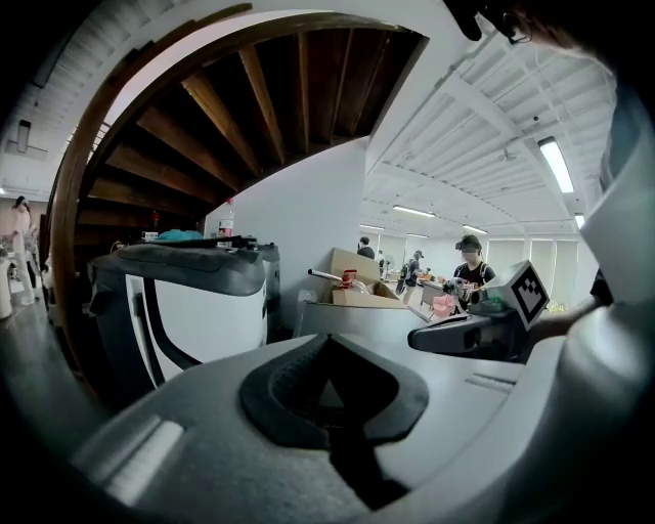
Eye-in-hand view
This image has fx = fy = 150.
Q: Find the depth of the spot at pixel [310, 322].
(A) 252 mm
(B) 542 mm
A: (B) 542 mm
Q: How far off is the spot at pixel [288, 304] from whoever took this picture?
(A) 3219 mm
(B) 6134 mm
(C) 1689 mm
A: (C) 1689 mm
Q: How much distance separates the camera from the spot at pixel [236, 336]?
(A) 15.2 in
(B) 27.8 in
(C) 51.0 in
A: (A) 15.2 in
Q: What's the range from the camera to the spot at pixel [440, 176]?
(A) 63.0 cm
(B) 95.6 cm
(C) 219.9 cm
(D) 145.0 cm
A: (C) 219.9 cm
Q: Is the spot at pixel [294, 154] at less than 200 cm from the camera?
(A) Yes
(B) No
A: (A) Yes
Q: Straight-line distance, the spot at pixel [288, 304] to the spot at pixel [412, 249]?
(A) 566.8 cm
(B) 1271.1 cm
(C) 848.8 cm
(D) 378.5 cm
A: (A) 566.8 cm
